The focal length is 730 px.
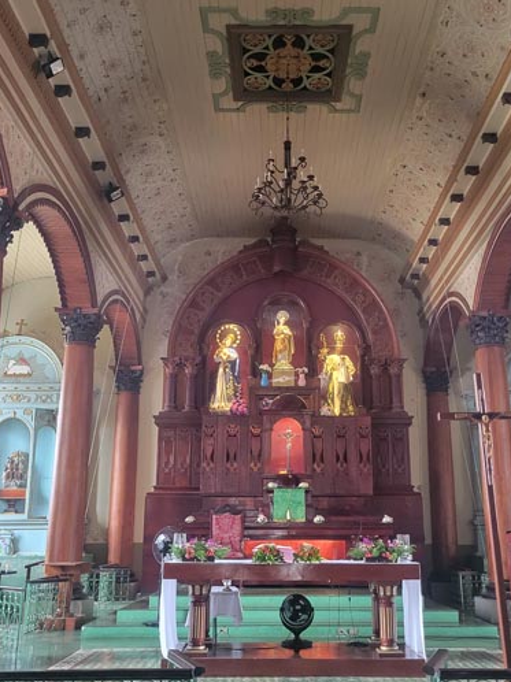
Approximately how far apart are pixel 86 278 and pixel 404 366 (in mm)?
7217

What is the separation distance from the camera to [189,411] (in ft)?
48.0

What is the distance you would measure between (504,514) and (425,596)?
442 cm

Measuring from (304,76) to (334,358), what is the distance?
21.4 feet

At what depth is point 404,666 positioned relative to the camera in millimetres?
7294

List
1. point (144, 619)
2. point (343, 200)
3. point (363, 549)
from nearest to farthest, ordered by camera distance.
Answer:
point (363, 549), point (144, 619), point (343, 200)

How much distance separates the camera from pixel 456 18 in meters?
8.30

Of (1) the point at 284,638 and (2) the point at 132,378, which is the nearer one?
(1) the point at 284,638

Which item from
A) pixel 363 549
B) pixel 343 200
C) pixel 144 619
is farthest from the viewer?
pixel 343 200

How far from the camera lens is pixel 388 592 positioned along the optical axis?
7919 millimetres

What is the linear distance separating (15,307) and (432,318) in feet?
28.8

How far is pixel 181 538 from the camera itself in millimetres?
9080

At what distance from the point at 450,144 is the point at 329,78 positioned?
2116 millimetres

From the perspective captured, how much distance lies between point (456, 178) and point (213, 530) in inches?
269

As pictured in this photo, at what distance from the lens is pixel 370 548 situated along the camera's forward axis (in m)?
8.29

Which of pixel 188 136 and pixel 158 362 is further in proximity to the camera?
pixel 158 362

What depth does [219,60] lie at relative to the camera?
30.8 feet

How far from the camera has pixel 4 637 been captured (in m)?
9.47

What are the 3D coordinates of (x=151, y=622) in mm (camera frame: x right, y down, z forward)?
(-1422, 3852, 9985)

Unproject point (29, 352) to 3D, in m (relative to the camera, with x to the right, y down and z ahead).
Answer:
(-4.73, 0.25, 15.56)

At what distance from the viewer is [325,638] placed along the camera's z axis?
9.28 metres

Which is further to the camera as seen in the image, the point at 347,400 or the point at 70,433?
the point at 347,400

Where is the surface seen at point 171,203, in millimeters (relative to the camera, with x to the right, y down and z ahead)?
(-1520, -2512, 13503)
